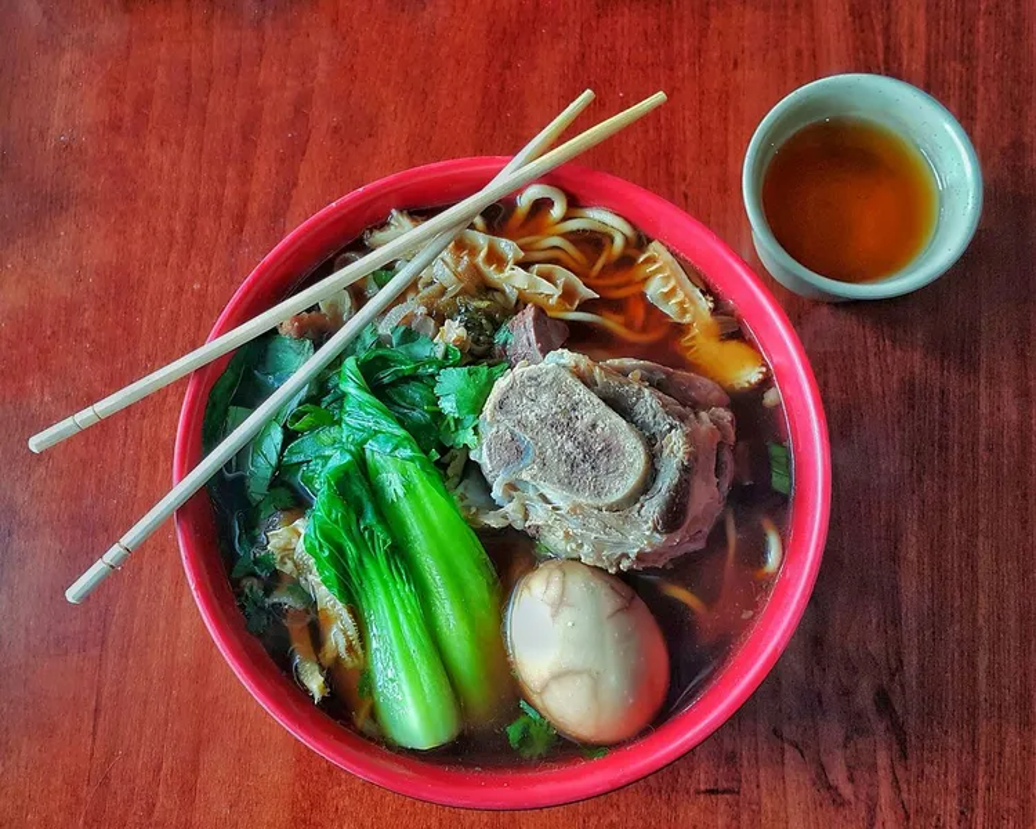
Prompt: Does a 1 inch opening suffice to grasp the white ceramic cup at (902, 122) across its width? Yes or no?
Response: no

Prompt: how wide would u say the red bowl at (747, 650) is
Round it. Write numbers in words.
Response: eight inches

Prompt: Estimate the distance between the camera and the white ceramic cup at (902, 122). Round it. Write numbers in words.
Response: eighteen inches

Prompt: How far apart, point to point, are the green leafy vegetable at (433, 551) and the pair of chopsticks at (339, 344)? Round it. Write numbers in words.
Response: three inches

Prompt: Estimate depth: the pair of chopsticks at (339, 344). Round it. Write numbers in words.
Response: seventeen inches

